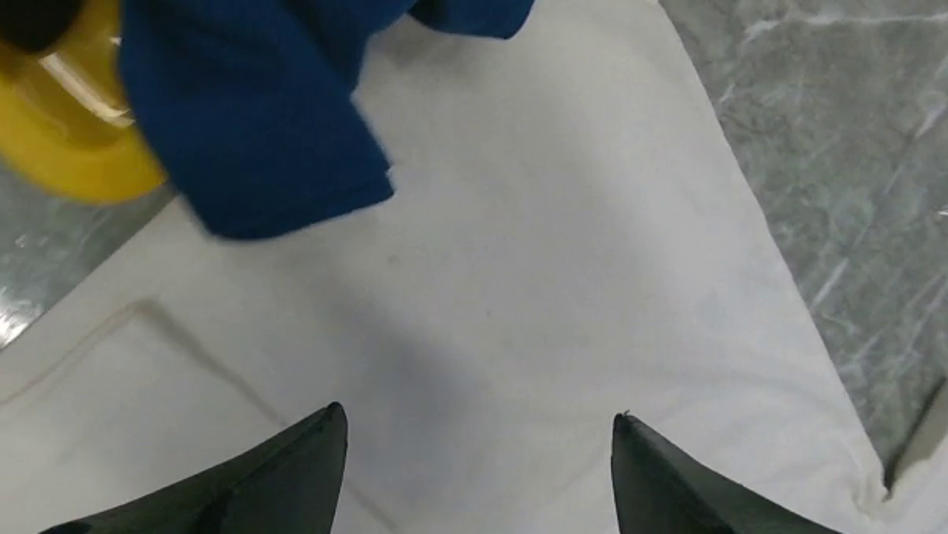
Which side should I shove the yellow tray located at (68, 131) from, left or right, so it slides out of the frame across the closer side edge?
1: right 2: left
1

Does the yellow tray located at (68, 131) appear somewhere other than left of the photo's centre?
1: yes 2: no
2

